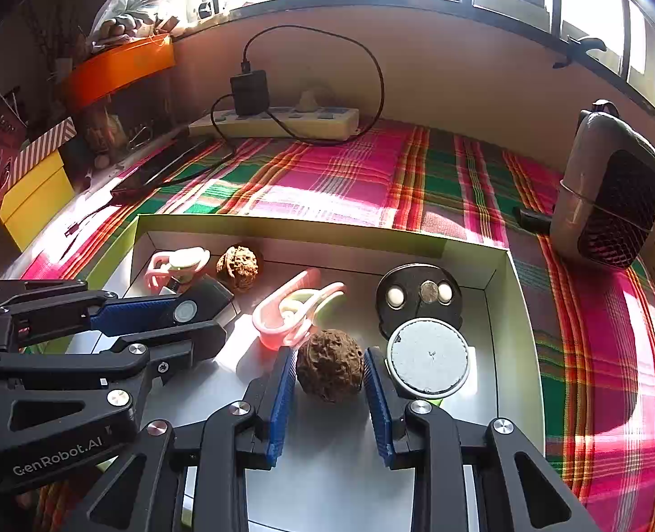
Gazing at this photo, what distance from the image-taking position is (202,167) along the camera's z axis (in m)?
0.291

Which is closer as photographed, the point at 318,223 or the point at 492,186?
the point at 318,223

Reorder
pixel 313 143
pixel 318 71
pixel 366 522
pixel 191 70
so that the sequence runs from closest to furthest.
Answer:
1. pixel 366 522
2. pixel 313 143
3. pixel 318 71
4. pixel 191 70

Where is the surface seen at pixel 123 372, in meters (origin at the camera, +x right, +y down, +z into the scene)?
(-0.068, 0.034, 0.069)

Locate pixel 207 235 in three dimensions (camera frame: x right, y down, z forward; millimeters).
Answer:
(-76, -20, 165)

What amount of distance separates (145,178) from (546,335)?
40.0 centimetres

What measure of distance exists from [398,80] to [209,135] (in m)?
0.291

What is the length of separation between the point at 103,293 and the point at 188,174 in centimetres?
21.7

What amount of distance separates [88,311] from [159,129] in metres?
0.509

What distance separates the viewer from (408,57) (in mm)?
308

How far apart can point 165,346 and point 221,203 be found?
160 mm

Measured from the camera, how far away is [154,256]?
0.502 ft

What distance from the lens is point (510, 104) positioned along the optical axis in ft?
0.956

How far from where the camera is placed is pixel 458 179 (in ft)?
0.840

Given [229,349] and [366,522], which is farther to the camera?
[229,349]

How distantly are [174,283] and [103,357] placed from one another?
8.1cm

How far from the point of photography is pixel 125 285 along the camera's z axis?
158 millimetres

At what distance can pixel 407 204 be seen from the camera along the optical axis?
0.219 meters

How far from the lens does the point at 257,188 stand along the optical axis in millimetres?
242

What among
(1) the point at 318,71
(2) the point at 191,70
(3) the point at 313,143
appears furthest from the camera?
(2) the point at 191,70

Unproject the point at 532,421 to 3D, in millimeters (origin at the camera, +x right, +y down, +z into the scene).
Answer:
(80, 58, 72)

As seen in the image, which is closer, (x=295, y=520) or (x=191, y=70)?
(x=295, y=520)

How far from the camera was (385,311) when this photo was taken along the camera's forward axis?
0.127m
